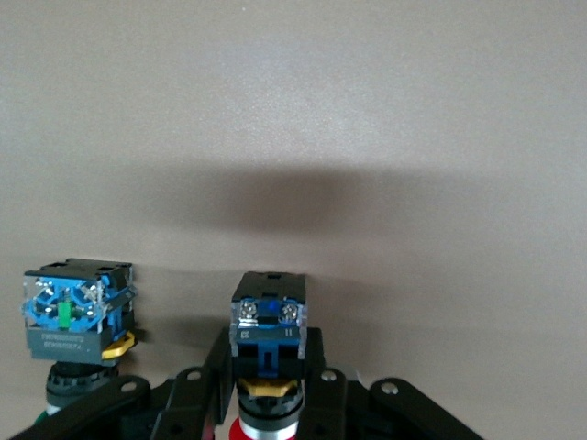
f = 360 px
Query: How far away from the viewer does the point at (482, 274) sit? [mm] Tell me briefly.
Result: It's roughly 165 millimetres from the lens.
Query: Please compute the straight-line distance between the point at (242, 318) and the point at (230, 291). [mm] Tell me briefly.
Result: Roughly 32 millimetres.
Query: So how far away from us is the point at (151, 92) in this picture? [mm] Tell me briefly.
Result: I'd estimate 157 millimetres.
Query: distance from camera to the point at (242, 318)? [mm] Tell me briefly.
Result: Approximately 141 millimetres.
